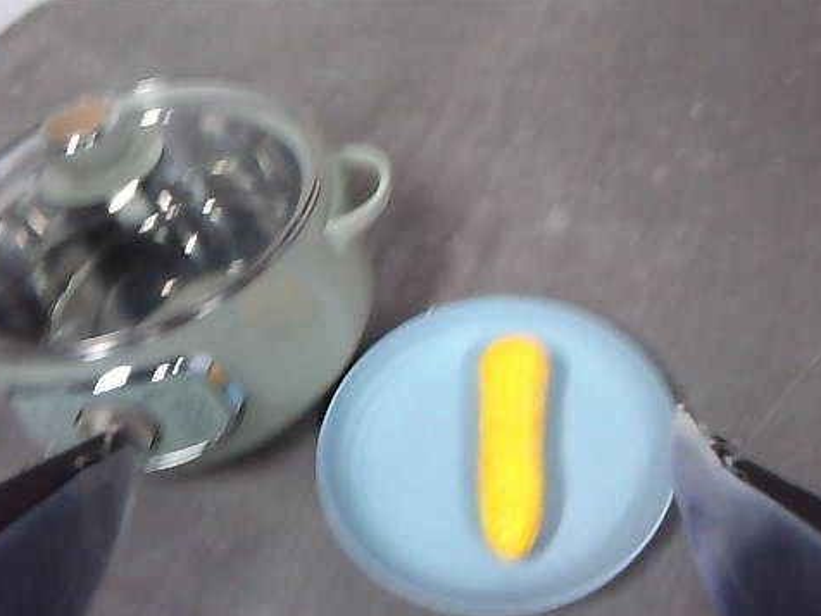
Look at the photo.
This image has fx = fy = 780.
Question: Which side is the lid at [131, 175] on compared to the corn in the image, right or left?
(A) left
(B) right
Answer: A

Question: Someone wants to drag the plate at [401, 430] to the lid. Do they drag it right or left in the picture?
(A) left
(B) right
Answer: A

Question: With the lid as the fixed target, is the corn moved down or up in the image?
(A) down
(B) up
Answer: B

Question: Based on the image, is the corn less than 0.07 m across?
(A) No
(B) Yes
Answer: B

Question: Which way does the lid have to go in the picture to reach the plate at [401, 430]? Up or down?
(A) down
(B) up
Answer: A

